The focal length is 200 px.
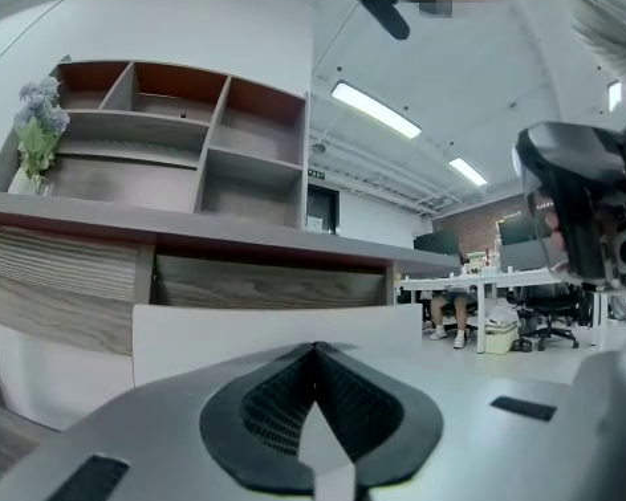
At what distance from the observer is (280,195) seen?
59.2 centimetres

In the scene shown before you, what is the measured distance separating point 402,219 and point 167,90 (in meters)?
5.178

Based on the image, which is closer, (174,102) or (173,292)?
(173,292)

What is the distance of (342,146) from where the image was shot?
2.877 m

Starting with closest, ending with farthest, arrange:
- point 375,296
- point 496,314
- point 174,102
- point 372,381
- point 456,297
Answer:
point 372,381, point 375,296, point 174,102, point 496,314, point 456,297

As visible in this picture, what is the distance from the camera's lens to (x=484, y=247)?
380.8 cm

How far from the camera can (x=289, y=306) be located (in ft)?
0.513

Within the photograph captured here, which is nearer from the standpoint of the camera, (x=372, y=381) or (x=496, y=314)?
(x=372, y=381)

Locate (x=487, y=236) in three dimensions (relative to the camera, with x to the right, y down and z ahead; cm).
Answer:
(406.2, -33.7, 377.3)

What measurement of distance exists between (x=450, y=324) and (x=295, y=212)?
2910 mm

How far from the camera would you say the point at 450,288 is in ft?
7.663

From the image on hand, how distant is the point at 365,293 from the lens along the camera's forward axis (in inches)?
7.35

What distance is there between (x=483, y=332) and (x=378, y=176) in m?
3.293

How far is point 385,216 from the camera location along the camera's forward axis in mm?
4595

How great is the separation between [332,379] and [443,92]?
9.998 ft

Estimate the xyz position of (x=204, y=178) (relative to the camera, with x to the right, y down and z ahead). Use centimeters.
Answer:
(-26.9, -18.1, 44.8)

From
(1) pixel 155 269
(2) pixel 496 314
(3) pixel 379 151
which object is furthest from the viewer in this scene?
(3) pixel 379 151

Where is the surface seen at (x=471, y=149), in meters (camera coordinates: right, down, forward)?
(2.680, -1.735, 2.645)

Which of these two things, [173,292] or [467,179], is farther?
[467,179]

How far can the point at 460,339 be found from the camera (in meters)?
1.847

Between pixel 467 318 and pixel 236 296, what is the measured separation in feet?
9.505

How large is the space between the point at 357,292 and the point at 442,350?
7.963ft

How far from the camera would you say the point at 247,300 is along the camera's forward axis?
0.463 feet
